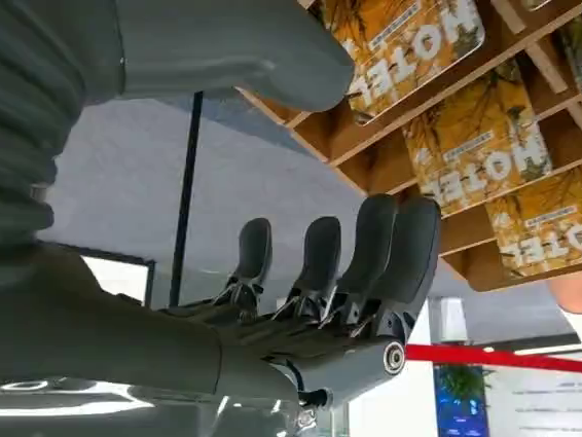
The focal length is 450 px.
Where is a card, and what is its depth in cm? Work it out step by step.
Location: (473, 139)
Edge pixels: (413, 165), (533, 115)
Span in the image = sqrt((533 - 413)^2 + (165 - 115)^2) = 130 px
Actual span ≈ 5.1 cm
Distance = focal length * actual span / span in the image = 450 * 5.1 / 130 = 17.7 cm
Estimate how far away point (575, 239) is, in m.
0.181
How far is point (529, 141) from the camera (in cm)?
15.3
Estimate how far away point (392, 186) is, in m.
0.200
